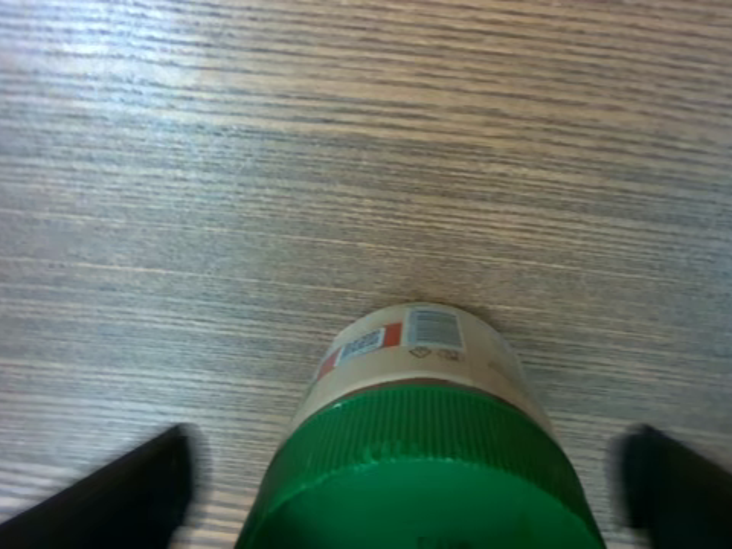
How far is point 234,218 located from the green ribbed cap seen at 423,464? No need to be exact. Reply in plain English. As the crow flies, point 234,218 to the green ribbed cap seen at 423,464 is 105 millimeters.
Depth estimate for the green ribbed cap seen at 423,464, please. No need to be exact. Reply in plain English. The distance between the lens and the green ribbed cap seen at 423,464 is 77 millimeters.
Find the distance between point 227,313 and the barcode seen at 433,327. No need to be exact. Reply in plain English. The barcode seen at 433,327 lies at a distance from point 227,313 of about 72 millimeters.
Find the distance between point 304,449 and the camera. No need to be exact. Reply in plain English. Point 304,449 sits 90 millimeters from the camera.
